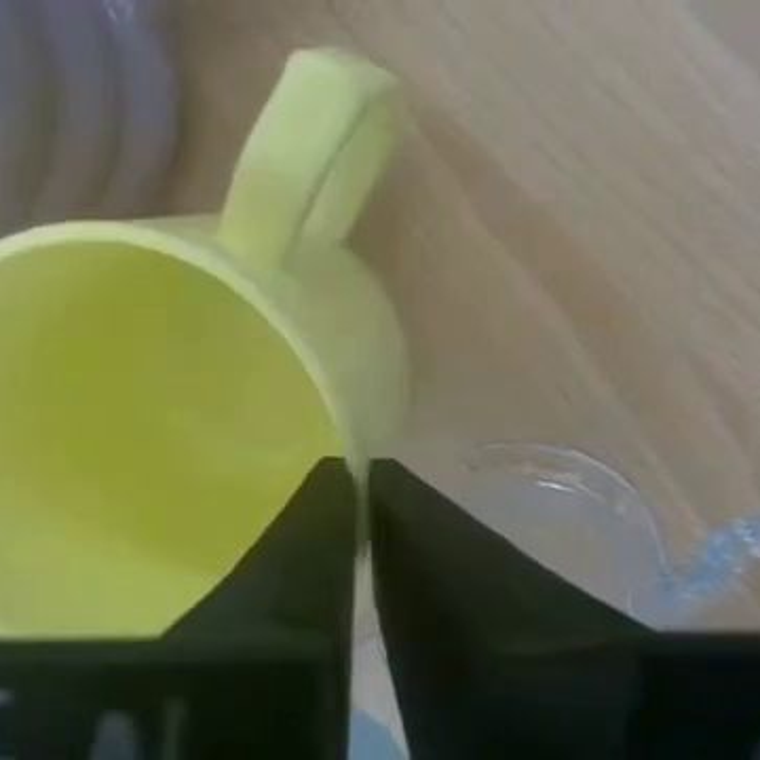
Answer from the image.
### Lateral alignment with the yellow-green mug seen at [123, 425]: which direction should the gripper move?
Left

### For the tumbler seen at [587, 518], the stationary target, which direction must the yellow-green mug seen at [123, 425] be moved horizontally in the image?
Right

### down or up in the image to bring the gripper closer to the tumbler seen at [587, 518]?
Down

